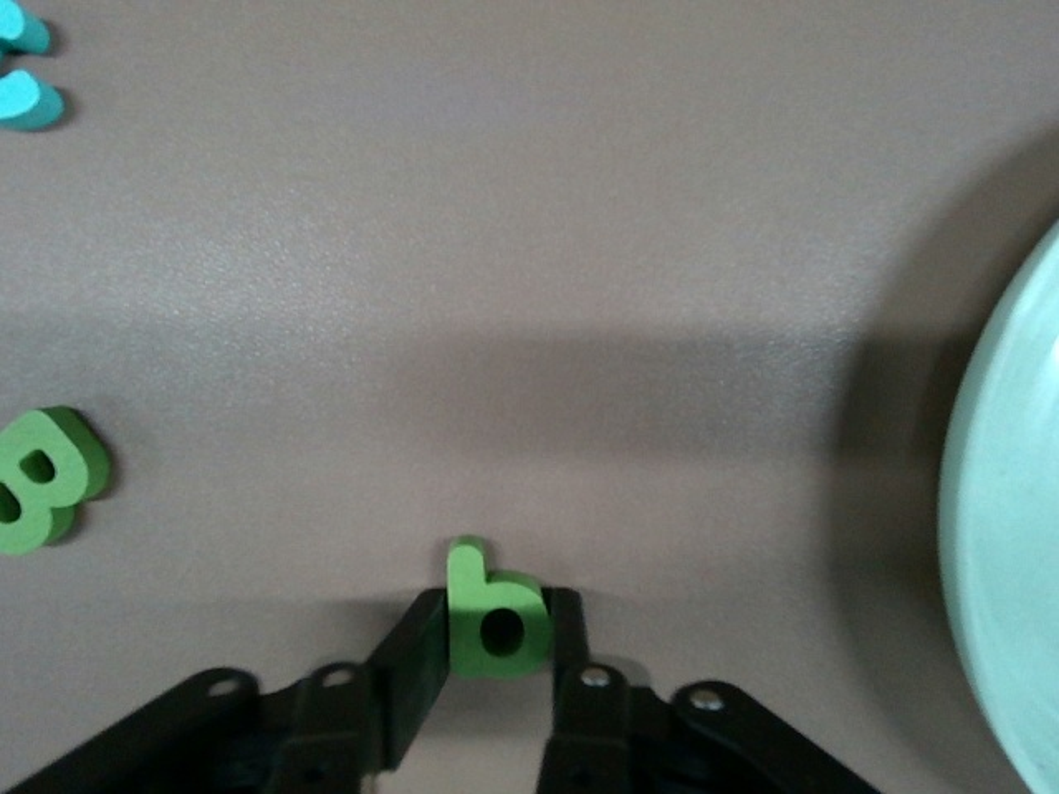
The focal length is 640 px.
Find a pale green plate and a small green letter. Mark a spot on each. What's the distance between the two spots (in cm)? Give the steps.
Pale green plate: at (1001, 447), depth ≈ 14.4 cm
Small green letter: at (498, 612), depth ≈ 15.6 cm
Gap across the image ≈ 12.2 cm
Depth gap = 15.6 - 14.4 = 1.2 cm
Total distance = √(gap across the image² + depth gap²) = √(12.2² + 1.2²) = 12.3 cm
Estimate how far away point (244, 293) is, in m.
0.147
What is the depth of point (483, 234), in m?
0.148
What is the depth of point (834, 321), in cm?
15.3
